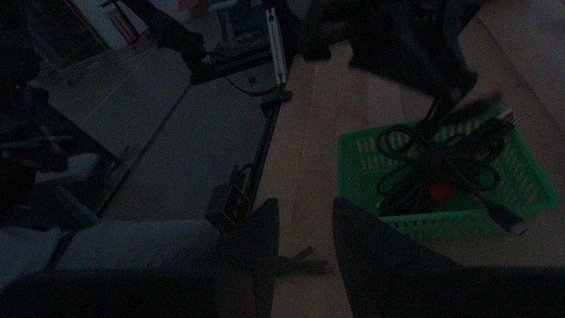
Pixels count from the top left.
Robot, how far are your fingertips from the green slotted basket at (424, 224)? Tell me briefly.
16.1 centimeters from the fingertips.
